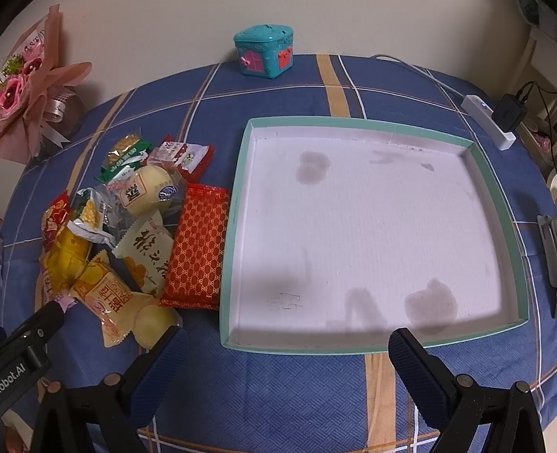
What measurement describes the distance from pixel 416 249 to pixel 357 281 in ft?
0.223

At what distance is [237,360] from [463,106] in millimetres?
522

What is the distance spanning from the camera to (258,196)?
23.7cm

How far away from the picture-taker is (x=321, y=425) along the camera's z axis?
0.139 meters

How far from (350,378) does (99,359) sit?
0.247 m

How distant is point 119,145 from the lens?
0.242m

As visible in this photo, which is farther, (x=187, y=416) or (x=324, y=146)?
(x=324, y=146)

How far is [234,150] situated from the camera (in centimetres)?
27.2

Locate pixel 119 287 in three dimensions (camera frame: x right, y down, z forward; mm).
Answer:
(-141, 49, 175)

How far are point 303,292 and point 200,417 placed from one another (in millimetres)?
141

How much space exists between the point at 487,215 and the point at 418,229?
116 mm

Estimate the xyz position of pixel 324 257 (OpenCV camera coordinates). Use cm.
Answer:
(3.9, 2.6, 20.3)

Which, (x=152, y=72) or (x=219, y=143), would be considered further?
(x=152, y=72)

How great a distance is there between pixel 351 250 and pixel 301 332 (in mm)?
82

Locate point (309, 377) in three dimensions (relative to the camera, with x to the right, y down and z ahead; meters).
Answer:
(0.024, 0.116, 0.159)

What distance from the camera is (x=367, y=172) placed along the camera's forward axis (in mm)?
242

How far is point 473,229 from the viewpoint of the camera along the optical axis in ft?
0.668

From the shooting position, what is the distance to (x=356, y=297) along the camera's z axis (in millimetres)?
185

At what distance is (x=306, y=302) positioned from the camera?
0.187 meters

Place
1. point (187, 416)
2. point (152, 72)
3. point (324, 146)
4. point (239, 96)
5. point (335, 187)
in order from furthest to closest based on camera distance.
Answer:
point (152, 72) → point (239, 96) → point (324, 146) → point (335, 187) → point (187, 416)

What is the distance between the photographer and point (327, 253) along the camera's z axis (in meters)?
0.205

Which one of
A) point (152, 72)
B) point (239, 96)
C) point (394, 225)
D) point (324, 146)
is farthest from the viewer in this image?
point (152, 72)

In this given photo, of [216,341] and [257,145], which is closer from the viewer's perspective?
[216,341]
